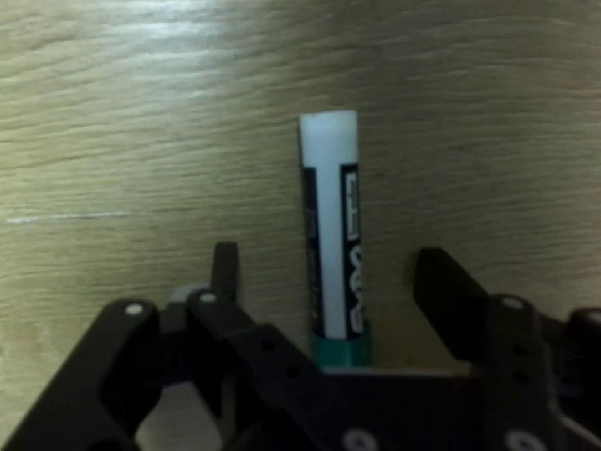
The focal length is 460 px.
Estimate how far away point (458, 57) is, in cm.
16.7
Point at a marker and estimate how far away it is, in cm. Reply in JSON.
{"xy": [332, 232], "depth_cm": 16.5}
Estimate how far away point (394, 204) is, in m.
0.177
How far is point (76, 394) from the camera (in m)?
0.087
